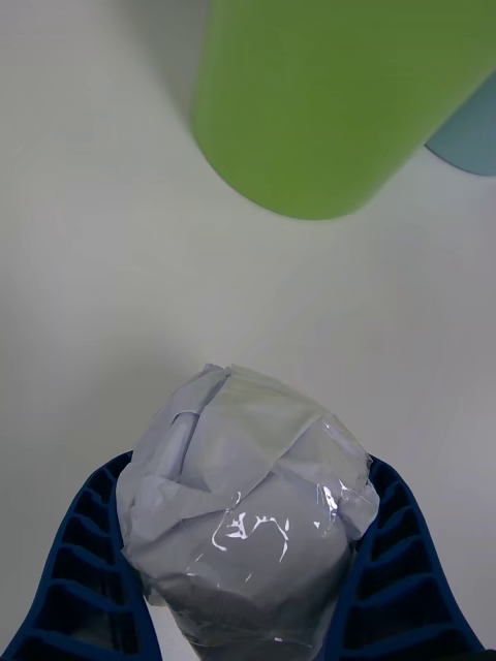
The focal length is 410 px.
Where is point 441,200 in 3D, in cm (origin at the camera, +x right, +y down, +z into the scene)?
(15.3, -10.4, 31.6)

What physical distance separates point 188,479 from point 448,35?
182mm

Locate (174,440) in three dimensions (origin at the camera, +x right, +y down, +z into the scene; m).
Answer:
(-0.017, 0.025, 0.095)

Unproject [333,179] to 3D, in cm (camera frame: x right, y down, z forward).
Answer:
(5.0, -8.9, 23.5)

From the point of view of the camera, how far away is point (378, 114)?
19.0 centimetres

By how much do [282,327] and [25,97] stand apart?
0.218 meters

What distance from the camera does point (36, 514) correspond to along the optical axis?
173 mm

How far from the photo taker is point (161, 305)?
227 millimetres

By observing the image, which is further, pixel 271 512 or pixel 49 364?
pixel 49 364

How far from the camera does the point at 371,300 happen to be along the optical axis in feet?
0.864

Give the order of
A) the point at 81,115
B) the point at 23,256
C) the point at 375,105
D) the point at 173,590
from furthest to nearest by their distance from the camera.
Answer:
the point at 81,115 → the point at 23,256 → the point at 375,105 → the point at 173,590

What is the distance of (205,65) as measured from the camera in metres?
0.230

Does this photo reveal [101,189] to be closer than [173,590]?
No

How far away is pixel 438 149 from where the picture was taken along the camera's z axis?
0.325 metres

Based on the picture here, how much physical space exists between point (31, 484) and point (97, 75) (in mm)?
260

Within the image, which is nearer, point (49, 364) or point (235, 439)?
point (235, 439)

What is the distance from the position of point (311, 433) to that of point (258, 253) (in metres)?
0.176

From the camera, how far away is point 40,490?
177 mm

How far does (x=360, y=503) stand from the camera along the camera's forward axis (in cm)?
9.1

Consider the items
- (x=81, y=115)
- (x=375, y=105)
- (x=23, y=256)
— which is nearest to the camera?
(x=375, y=105)

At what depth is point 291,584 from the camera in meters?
0.083

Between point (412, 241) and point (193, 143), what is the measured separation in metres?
0.169

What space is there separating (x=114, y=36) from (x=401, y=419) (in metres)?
0.325
